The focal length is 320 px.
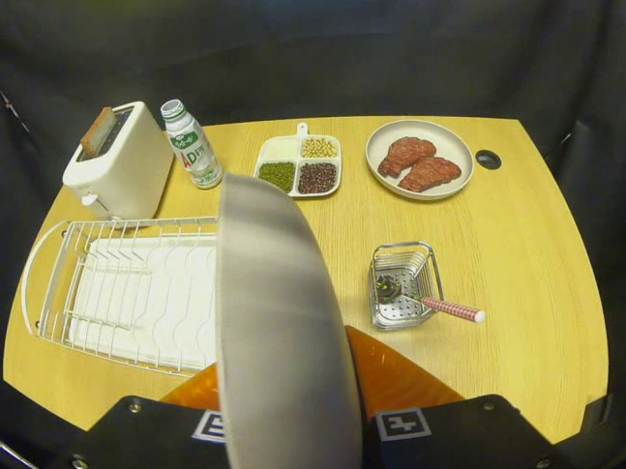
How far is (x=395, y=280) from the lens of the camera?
419mm

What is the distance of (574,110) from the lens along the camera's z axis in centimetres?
59.4

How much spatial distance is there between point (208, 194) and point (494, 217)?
0.507 metres

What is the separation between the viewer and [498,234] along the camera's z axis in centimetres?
45.5

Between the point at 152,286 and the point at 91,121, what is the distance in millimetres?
581

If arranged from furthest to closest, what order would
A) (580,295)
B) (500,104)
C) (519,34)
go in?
(500,104) > (519,34) > (580,295)

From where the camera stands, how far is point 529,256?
42.4cm

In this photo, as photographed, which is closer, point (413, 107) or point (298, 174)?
point (298, 174)

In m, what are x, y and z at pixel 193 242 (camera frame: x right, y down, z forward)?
(-0.193, 0.017, 0.487)

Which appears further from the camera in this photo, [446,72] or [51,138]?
[51,138]

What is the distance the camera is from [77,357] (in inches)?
15.59

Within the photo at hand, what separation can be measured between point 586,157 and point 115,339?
3.805ft

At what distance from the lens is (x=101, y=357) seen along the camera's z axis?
0.392 metres

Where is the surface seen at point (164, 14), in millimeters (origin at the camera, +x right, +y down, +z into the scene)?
(-300, -487, 425)

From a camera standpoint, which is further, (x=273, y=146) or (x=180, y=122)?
(x=273, y=146)

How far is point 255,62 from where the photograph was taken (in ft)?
1.843

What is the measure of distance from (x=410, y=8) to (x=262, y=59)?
1.085 ft

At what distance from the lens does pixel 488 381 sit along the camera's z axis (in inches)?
13.01

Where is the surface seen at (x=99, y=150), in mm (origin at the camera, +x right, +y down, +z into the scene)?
(-356, -150, 421)

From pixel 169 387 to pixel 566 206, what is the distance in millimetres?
756

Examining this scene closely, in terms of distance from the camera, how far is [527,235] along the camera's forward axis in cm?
44.6

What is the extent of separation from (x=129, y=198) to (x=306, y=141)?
34.6 centimetres

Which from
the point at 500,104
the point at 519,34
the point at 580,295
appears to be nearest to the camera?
the point at 580,295
